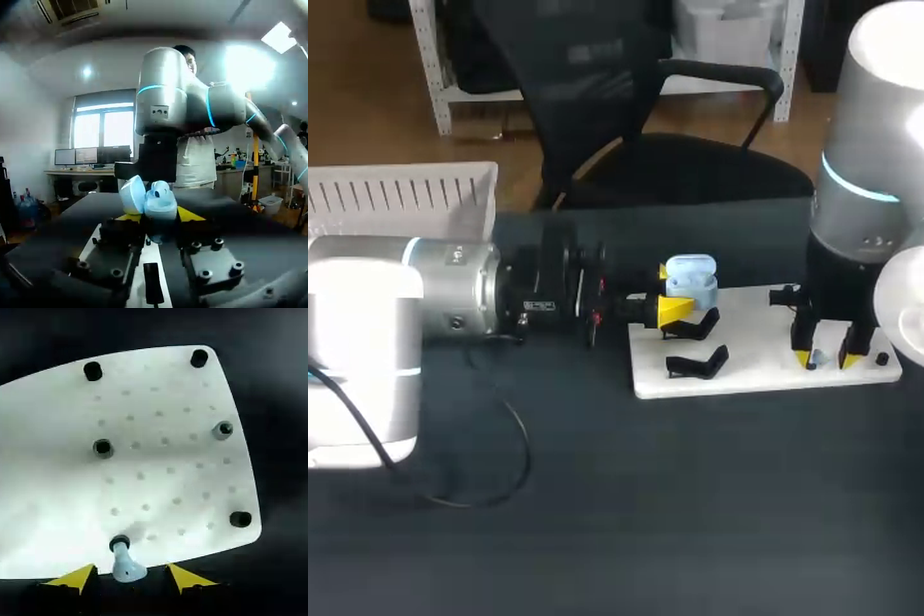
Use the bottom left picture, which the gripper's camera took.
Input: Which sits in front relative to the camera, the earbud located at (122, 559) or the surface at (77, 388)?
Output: The earbud located at (122, 559).
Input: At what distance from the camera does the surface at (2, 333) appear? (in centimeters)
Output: 16.7 centimeters.
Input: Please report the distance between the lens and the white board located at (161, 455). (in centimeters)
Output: 14.4 centimeters.
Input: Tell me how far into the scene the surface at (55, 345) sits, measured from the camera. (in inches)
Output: 6.4 inches.
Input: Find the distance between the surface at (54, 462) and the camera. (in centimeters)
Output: 13.8 centimeters.
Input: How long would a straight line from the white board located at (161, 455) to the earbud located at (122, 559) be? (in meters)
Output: 0.071 meters.
